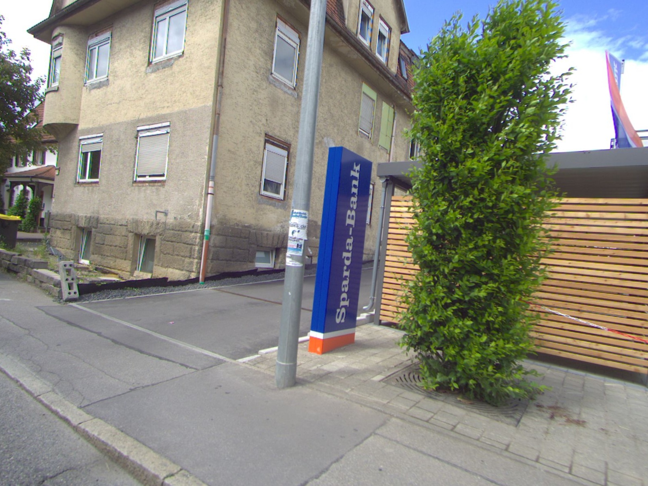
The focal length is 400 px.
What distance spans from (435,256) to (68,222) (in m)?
13.8

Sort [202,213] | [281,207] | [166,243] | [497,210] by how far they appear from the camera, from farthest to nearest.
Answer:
[281,207] → [166,243] → [202,213] → [497,210]

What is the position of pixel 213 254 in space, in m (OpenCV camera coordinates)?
(-2.75, 0.29, 9.95)

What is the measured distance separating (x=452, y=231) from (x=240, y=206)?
760 cm

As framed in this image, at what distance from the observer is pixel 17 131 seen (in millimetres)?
17775

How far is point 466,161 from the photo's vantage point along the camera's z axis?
3.84 metres

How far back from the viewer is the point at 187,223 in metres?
9.91

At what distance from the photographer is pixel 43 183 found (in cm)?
2486

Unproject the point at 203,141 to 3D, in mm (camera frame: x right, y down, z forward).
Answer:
(-2965, -2376, 9838)

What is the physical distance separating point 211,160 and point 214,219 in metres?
1.37

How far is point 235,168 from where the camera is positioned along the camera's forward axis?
10.4 m

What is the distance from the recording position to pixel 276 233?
11791mm

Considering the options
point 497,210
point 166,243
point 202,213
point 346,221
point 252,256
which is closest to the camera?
point 497,210

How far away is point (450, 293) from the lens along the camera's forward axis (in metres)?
4.02

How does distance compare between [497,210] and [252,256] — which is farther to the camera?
[252,256]

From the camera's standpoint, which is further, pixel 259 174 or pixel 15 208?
pixel 15 208

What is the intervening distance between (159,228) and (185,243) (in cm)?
118

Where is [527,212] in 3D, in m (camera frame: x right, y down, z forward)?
(1.85, -0.26, 3.66)

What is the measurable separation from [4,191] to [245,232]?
1155 inches

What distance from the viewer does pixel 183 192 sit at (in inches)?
399

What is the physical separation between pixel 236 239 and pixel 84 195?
624 centimetres

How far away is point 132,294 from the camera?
26.5 feet

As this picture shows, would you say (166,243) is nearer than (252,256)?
Yes
